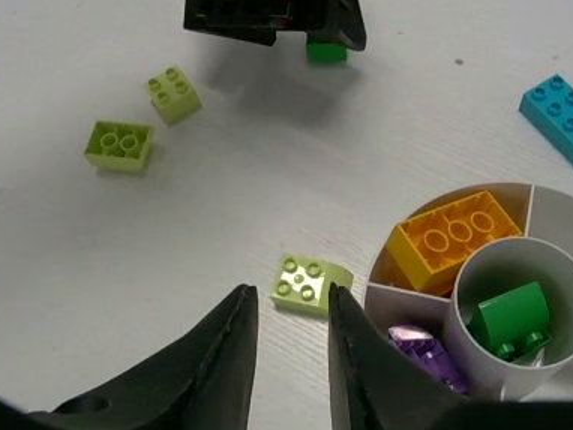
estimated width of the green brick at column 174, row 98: 3 cm
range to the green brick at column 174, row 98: 46 cm
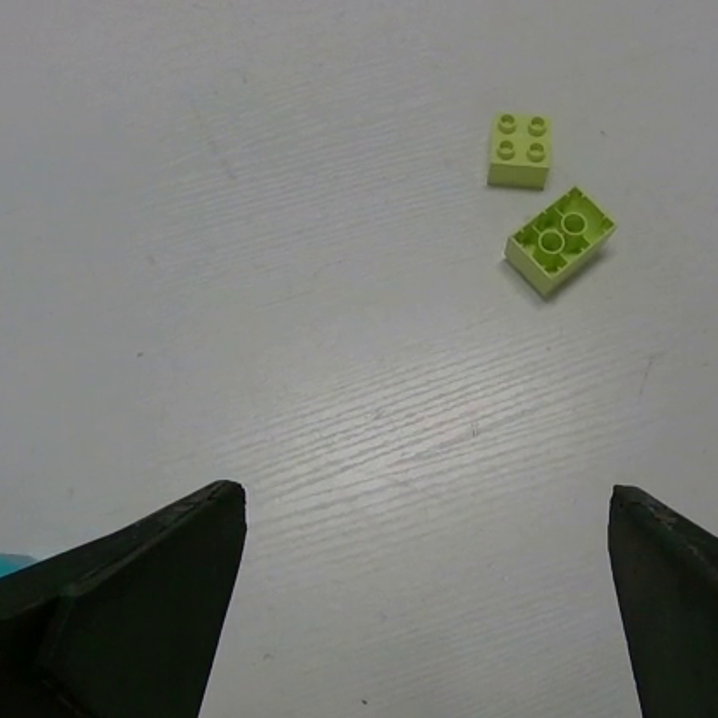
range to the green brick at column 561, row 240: 34 cm
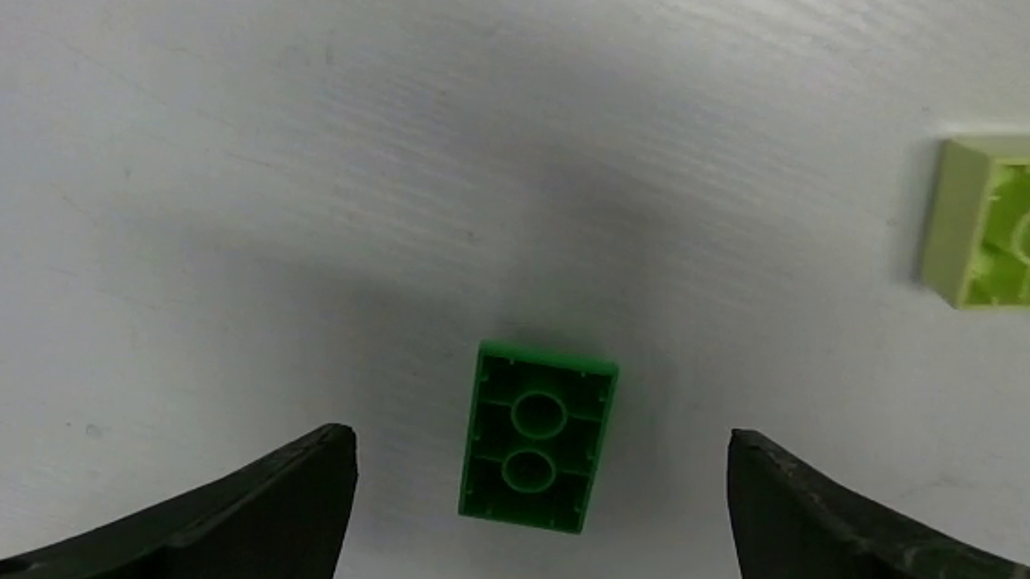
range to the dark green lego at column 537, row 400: 17 cm
